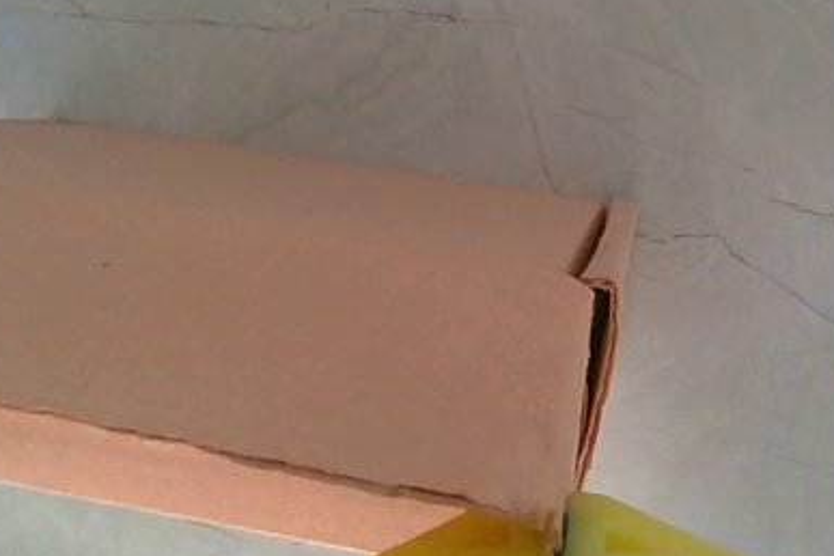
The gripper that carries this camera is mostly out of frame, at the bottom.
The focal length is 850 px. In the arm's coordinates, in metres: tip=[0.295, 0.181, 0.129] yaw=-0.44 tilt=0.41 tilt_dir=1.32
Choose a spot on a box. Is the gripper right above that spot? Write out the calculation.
Box: at (302, 348)
Going straight down, the gripper lands at: (594, 337)
Error right in the image ≈ -0.031 m
Error up in the image ≈ 0.020 m
Image right, in the arm's axes = (cos(yaw), sin(yaw)) = (cos(-0.44), sin(-0.44)) = (0.905, -0.426)
Image up, in the arm's axes = (-sin(yaw), cos(yaw)) = (0.426, 0.905)
Move = error right × image right + error up × image up = -0.031 × (0.905, -0.426) + 0.020 × (0.426, 0.905) = (-0.020, 0.031) m
Target = tip + move = (0.295, 0.181) + (-0.020, 0.031) = (0.275, 0.212) m
Distance to move = √((-0.020)² + 0.031²) = 0.037 m
Lined up (within 0.02 m)? 0.037 ≥ 0.02, so no
